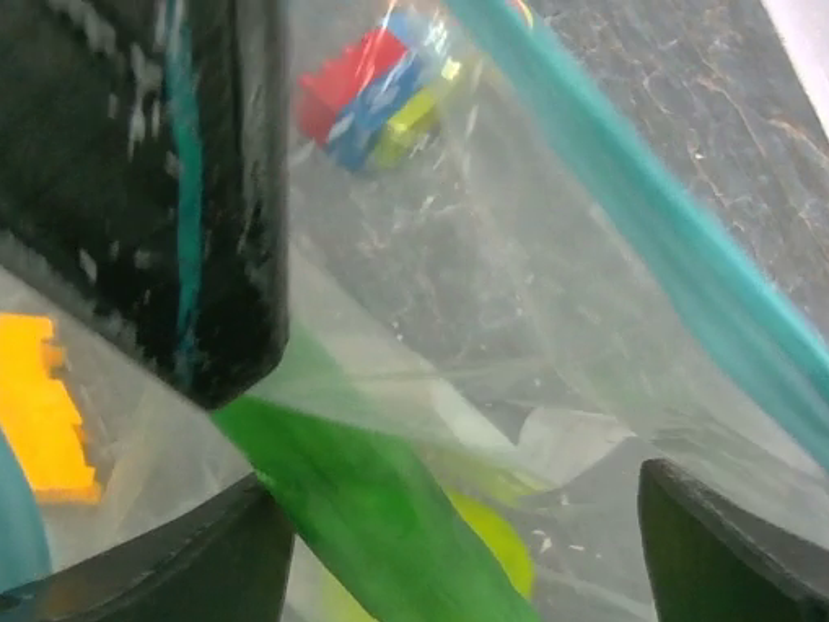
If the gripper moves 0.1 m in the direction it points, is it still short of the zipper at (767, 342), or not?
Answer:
Yes.
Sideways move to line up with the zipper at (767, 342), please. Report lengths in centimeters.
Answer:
Right 19.0 cm.
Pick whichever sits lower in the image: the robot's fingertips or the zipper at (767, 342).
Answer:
The robot's fingertips.
